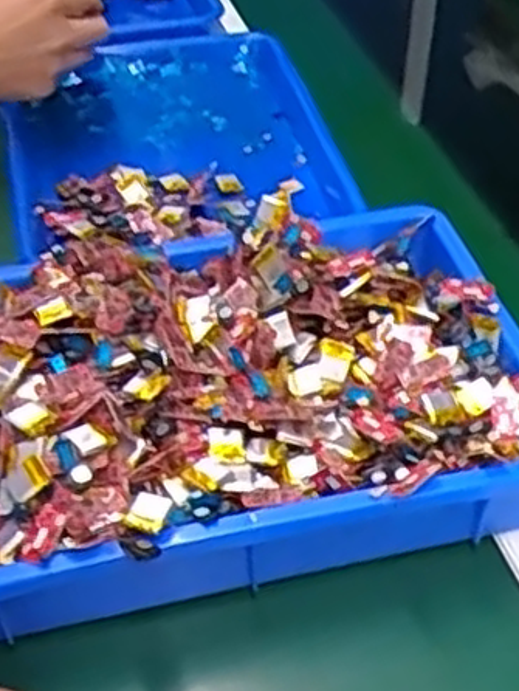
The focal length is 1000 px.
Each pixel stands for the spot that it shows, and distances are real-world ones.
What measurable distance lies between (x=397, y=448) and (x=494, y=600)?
0.309 ft

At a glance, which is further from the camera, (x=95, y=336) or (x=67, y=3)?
(x=67, y=3)

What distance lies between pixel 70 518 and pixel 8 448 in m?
0.061

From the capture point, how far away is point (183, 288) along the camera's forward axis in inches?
23.48

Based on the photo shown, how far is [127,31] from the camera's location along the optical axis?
979mm

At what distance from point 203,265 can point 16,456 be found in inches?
7.74

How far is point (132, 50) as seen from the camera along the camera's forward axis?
936 millimetres

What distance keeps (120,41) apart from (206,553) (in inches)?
24.85

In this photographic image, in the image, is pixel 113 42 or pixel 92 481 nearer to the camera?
pixel 92 481

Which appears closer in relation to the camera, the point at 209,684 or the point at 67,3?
the point at 209,684

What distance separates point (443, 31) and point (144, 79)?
77.1 cm

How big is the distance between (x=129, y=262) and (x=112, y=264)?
10 mm

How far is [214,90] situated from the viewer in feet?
2.993

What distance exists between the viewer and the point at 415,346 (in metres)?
0.562

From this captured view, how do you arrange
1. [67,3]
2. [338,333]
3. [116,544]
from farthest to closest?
[67,3] → [338,333] → [116,544]

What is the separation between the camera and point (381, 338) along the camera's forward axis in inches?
22.10

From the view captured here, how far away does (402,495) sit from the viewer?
478 mm

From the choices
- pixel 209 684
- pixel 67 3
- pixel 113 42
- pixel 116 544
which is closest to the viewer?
pixel 116 544

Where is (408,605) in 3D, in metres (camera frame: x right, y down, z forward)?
(0.078, 0.136, 0.510)

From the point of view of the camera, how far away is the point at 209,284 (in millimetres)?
628

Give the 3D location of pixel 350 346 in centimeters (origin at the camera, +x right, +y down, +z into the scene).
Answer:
(5.1, 0.1, 56.1)

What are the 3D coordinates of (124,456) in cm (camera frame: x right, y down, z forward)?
(-6.6, 5.5, 49.1)

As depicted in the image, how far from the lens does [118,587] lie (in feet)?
1.552
